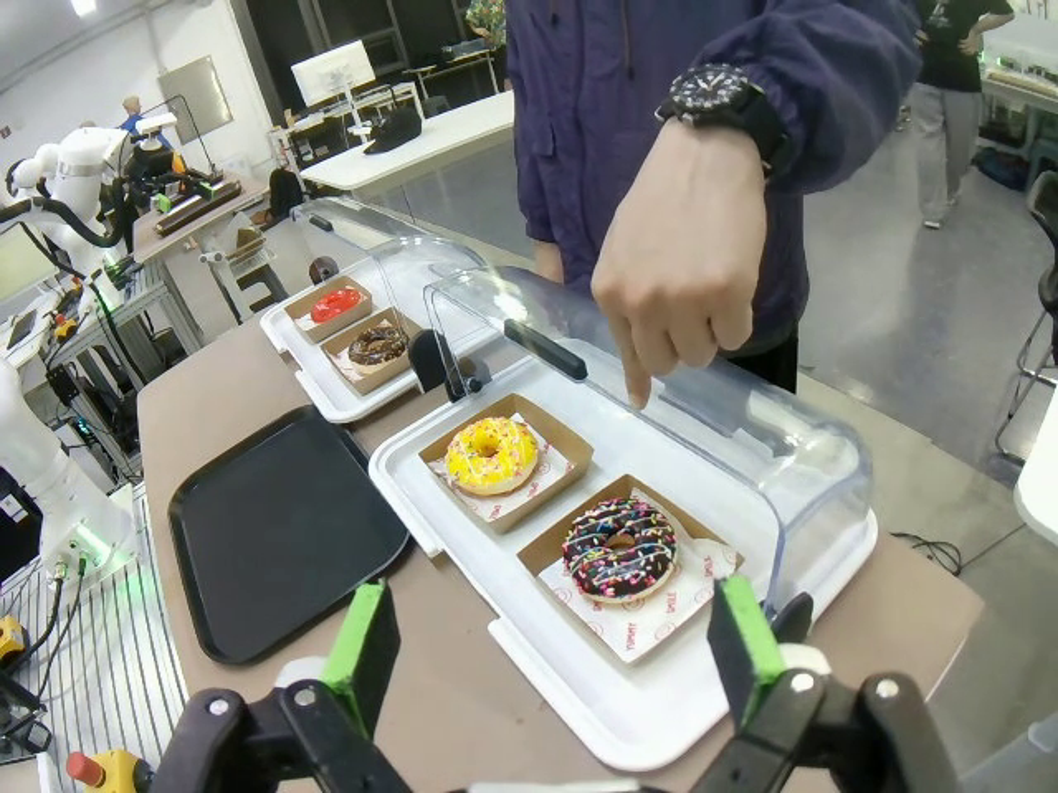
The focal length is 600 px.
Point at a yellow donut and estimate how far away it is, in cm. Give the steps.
Location: (490, 458)
Edges: (445, 456), (536, 456)
Size in the image = 536 − 445 = 91 px
Actual size ≈ 9.3 cm
Distance from the camera = focal length × actual size / size in the image = 600 × 9.3 / 91 = 61.3 cm
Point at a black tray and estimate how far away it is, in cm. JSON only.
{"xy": [281, 524], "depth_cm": 62.9}
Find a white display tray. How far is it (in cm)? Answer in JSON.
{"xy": [645, 711], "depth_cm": 38.9}
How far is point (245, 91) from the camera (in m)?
4.36
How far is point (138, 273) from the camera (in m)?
1.80
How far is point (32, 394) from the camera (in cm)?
167.0
